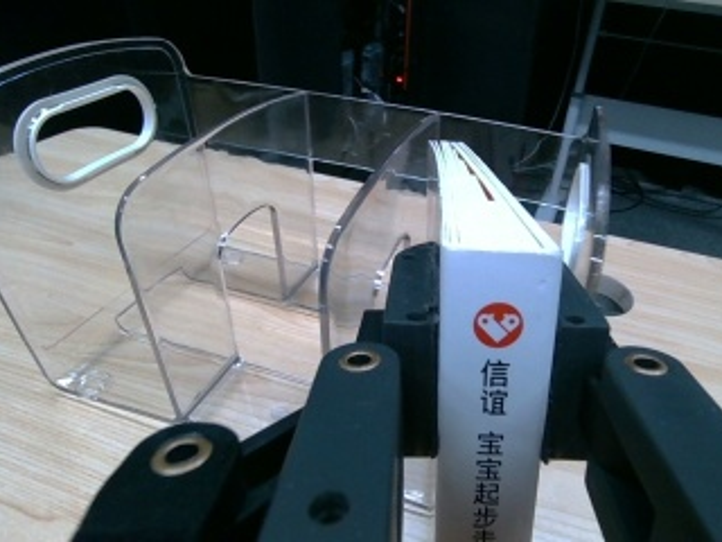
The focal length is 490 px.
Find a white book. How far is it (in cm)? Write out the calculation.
Pixel: (499, 256)
Edge pixels: (441, 342), (553, 341)
Size in pixels = sqrt((553 - 441)^2 + (342 - 341)^2) = 112 px
Actual size: about 1.7 cm
Depth = focal length * actual size / size in pixels = 490 * 1.7 / 112 = 7.4 cm
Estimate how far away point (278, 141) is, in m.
0.270
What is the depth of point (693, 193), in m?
1.959
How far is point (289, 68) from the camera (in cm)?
127.3
